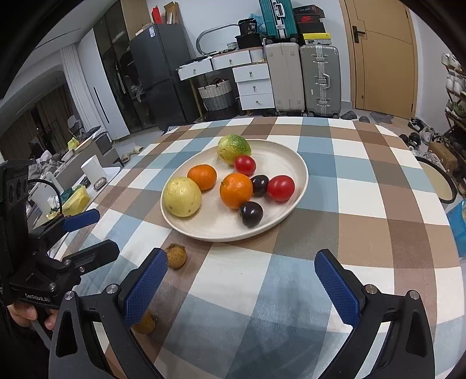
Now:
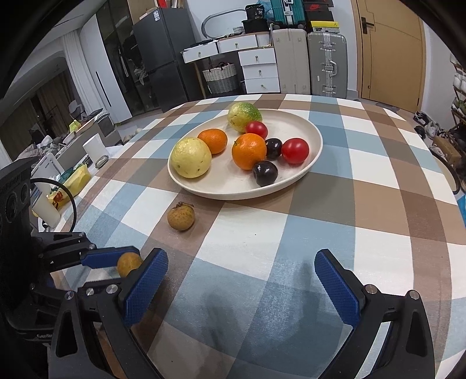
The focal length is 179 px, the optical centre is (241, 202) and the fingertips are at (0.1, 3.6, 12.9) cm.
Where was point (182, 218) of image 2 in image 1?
[175, 259]
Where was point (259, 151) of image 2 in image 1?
[245, 192]
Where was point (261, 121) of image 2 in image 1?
[250, 153]
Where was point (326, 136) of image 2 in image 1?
[314, 166]
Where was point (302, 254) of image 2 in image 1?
[284, 291]
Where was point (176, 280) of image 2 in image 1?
[171, 313]
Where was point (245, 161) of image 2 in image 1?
[232, 202]
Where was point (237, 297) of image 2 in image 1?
[225, 329]
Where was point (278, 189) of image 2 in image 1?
[262, 231]
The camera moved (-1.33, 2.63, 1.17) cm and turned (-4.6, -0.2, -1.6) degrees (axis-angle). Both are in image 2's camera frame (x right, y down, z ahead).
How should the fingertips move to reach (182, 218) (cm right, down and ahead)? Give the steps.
Match in image 1: (175, 259)
Lens distortion: too large to triangulate
Estimated depth ≈ 15.6 cm
Right of the camera ≈ -5.4 cm
Down from the camera ≈ 1.5 cm
Offset = (right, down, depth) − fingertips = (-5.4, 1.5, 15.6) − (0.1, 3.6, 12.9) = (-5.5, -2.1, 2.7) cm
Between the fingers? no
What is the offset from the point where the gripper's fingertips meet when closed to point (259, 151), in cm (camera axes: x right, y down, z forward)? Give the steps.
Match in image 1: (245, 192)
Lens distortion: small
Corrected for the turn = (245, 192) rotated by (4.6, 0.2, 1.6) degrees = (246, 178)
Parallax in y = 178 − 151 = 27 px
Pixels from centre = 178 − 202 = -24 px
Depth = (focal length × move down − pixels from centre × move ahead) ÷ parallax = (179 × 2.63 − (-24) × 1.17) ÷ 27 = (470.77 − (-28.08)) ÷ 27 = 498.85 ÷ 27 = 18.5 cm
Right of the camera = (x − centre x) × depth ÷ focal length = (259 − 241) × 18.5 ÷ 179 = 1.9 cm
Down from the camera = (y − centre y) × depth ÷ focal length = (151 − 202) × 18.5 ÷ 179 = -5.3 cm
Offset = (right, down, depth) − fingertips = (1.9, -5.3, 18.5) − (0.1, 3.6, 12.9) = (1.8, -8.9, 5.6) cm
Between the fingers? no
